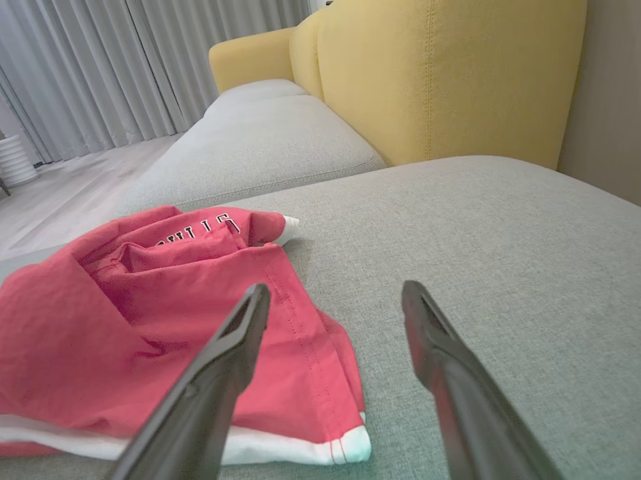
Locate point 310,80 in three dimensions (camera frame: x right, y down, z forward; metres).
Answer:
(-0.049, -0.764, 1.641)

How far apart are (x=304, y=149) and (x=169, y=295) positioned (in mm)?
541

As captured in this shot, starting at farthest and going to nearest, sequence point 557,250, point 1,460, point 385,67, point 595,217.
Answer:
1. point 385,67
2. point 595,217
3. point 557,250
4. point 1,460

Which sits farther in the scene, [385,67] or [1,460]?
[385,67]

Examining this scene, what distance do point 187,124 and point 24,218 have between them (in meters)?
1.89

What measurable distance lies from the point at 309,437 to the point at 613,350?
0.17m

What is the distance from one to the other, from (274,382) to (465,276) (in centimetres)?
15.0

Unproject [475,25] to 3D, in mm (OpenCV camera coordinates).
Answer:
(235, -326, 509)

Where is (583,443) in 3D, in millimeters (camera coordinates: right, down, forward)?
(118, 91, 133)

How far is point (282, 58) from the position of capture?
8.283 feet

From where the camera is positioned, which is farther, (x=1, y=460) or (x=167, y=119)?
(x=167, y=119)

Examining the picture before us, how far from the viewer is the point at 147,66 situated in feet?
10.38

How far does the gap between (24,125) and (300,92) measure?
3086 millimetres

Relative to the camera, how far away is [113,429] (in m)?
0.16

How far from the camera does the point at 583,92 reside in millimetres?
576

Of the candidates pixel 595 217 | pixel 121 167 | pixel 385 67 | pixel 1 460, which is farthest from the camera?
pixel 121 167

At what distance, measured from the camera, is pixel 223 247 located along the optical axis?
0.705 ft

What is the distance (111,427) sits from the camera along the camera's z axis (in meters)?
0.16

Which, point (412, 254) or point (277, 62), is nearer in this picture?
point (412, 254)

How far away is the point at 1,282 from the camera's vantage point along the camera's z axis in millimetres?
349

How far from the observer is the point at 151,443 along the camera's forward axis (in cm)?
6.0

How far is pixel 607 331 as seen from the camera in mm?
177

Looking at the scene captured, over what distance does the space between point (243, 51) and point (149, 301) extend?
275.6 cm
